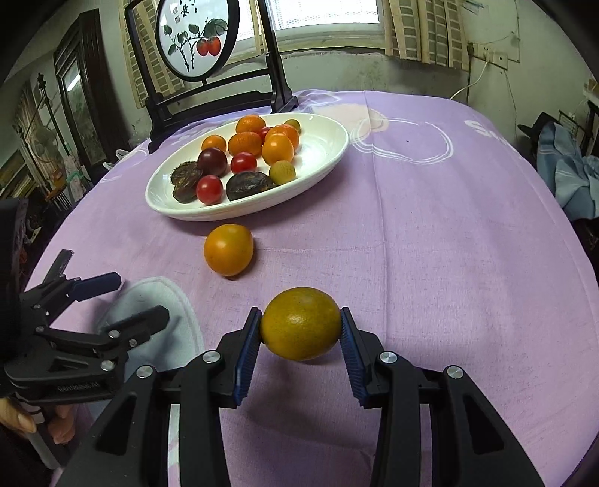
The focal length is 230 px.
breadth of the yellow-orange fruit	3.8 cm
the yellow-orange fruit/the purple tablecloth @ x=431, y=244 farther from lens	the purple tablecloth
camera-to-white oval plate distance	26.3 cm
